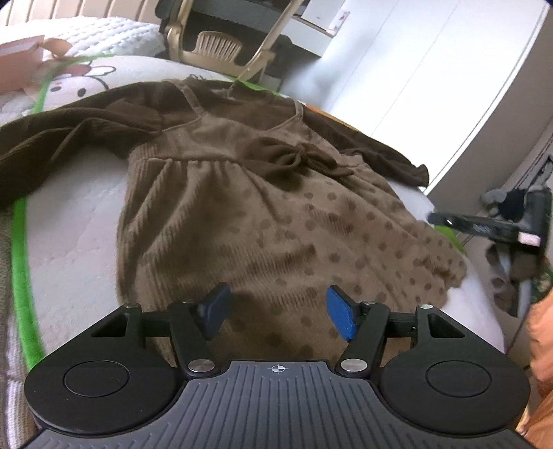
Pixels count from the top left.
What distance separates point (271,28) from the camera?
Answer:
873 mm
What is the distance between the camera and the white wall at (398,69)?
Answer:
865 mm
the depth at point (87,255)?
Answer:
138 mm
